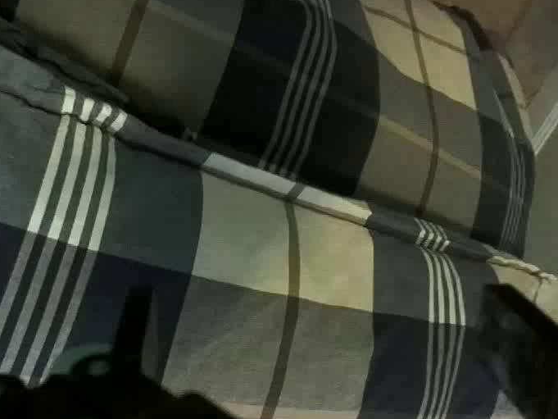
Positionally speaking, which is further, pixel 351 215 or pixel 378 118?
pixel 378 118

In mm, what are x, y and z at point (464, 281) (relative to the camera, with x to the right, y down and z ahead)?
(151, 60, 518)

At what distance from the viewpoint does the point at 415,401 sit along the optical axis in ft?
1.513

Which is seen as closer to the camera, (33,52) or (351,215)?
(33,52)

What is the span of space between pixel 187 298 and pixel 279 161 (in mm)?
205

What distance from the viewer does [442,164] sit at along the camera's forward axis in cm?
62.4

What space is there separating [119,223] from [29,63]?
96 millimetres

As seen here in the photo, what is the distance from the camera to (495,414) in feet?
1.746

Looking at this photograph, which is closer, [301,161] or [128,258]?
[128,258]

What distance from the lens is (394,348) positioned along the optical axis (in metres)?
0.448

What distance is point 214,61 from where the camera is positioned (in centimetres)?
48.0

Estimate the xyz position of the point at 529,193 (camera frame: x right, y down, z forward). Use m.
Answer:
(0.288, -0.018, 0.740)

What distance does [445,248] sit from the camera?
0.526 m

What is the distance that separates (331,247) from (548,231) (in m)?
0.964

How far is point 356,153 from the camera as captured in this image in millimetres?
560

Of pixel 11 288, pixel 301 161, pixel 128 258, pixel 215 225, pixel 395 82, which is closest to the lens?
pixel 11 288

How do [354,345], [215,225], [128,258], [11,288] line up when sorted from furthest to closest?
1. [354,345]
2. [215,225]
3. [128,258]
4. [11,288]

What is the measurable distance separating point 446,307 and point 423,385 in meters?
0.066

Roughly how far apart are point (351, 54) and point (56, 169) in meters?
0.352

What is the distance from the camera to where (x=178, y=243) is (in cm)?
34.2

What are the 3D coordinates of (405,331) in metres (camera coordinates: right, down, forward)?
(0.092, 0.091, 0.458)

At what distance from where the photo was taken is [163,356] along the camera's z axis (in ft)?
1.093

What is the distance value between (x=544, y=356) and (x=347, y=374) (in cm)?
29.3
